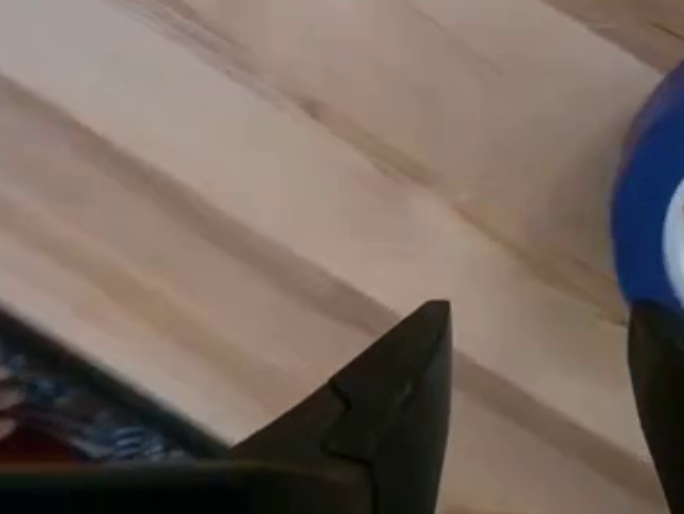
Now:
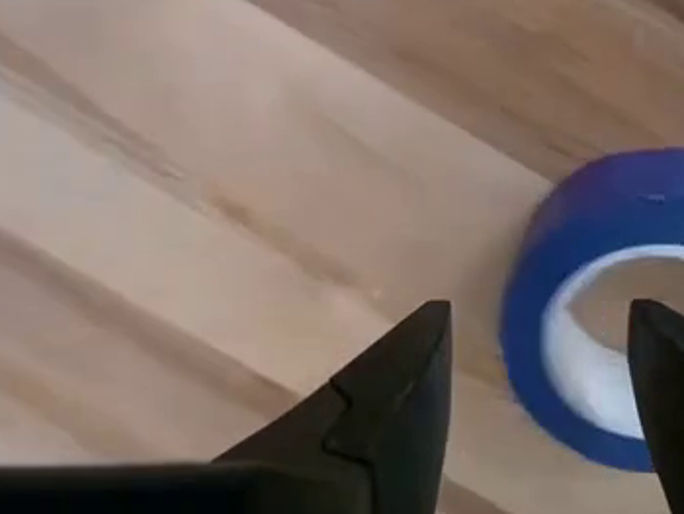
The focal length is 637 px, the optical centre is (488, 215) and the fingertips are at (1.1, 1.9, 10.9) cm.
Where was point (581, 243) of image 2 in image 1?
out of view
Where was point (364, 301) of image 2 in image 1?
[448, 206]
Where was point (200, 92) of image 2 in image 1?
out of view
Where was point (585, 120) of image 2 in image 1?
out of view
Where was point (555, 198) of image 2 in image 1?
[667, 84]
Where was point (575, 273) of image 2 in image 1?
out of view
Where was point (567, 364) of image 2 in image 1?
out of view
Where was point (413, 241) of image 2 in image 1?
[502, 138]
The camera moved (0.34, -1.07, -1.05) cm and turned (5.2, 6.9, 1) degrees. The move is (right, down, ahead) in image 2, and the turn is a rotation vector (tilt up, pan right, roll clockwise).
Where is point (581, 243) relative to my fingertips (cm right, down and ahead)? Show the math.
In image 1: out of view, so can't triangulate
Depth by eye ≈ 11.7 cm
Right of the camera = (x - centre x) × depth / focal length = (581 - 488) × 11.7 / 637 = 1.7 cm
Down from the camera = (y - centre y) × depth / focal length = (243 - 215) × 11.7 / 637 = 0.5 cm
Offset = (right, down, depth) - fingertips = (1.7, 0.5, 11.7) - (1.1, 1.9, 10.9) = (0.6, -1.4, 0.8) cm
If I closed now, would that point be between the fingertips? maybe
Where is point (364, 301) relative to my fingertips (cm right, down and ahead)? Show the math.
In image 1: (448, 206)
Lens distortion: small
Corrected for the turn = (448, 206) rotated by (-5.2, -6.9, -1) degrees = (370, 266)
Parallax in y = 266 - 301 = -35 px
Pixels from centre = 266 - 215 = 51 px
Depth = (focal length × move down - pixels from centre × move ahead) / parallax = (637 × (-1.07) - 51 × (-1.05)) / (-35) = (-681.59 - (-53.55)) / (-35) = -628.04 / (-35) = 17.9 cm
Right of the camera = (x - centre x) × depth / focal length = (364 - 488) × 17.9 / 637 = -3.5 cm
Down from the camera = (y - centre y) × depth / focal length = (301 - 215) × 17.9 / 637 = 2.4 cm
Offset = (right, down, depth) - fingertips = (-3.5, 2.4, 17.9) - (1.1, 1.9, 10.9) = (-4.6, 0.5, 7.0) cm
If I closed now, would that point be between the fingertips? no
